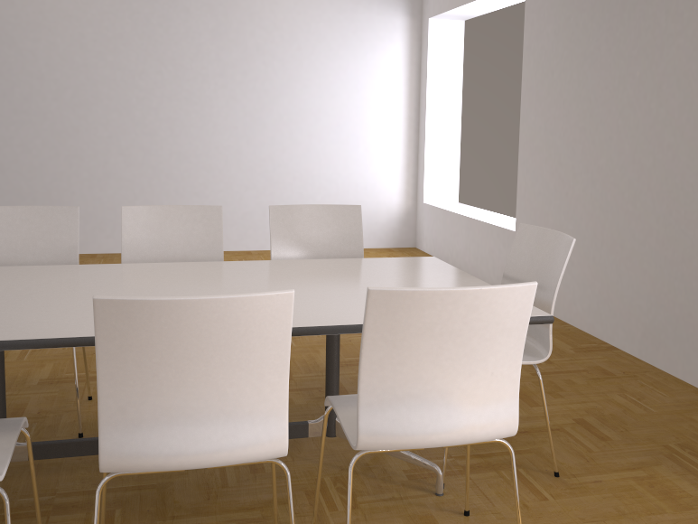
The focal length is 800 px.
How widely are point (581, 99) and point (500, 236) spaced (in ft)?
5.37

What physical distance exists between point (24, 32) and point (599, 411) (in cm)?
639

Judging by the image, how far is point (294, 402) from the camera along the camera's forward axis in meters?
3.91

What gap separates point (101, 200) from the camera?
8.03 meters

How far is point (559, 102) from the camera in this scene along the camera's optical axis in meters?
5.55

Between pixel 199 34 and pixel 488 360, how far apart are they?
6568 millimetres

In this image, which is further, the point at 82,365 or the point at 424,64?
the point at 424,64

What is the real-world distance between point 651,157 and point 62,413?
11.1 feet

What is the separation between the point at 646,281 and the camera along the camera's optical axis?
461 centimetres

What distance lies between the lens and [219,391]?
2049mm

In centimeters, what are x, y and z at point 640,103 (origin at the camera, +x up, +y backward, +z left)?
(93, -459, -171)

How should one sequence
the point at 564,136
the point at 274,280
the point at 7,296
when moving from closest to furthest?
the point at 7,296, the point at 274,280, the point at 564,136

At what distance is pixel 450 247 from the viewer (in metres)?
7.78

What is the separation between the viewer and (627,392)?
410cm

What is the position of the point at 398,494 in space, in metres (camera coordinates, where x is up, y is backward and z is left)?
(-0.85, -2.96, -0.18)

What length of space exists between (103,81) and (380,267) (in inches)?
211

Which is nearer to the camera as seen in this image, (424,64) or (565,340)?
(565,340)

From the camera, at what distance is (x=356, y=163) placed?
854 centimetres

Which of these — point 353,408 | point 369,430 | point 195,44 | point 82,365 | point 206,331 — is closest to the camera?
point 206,331

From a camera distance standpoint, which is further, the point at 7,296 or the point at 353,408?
the point at 7,296

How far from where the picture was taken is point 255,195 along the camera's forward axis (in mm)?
8360

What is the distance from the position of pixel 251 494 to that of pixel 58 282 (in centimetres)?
107

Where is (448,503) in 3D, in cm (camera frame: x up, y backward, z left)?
(-86, -289, -36)
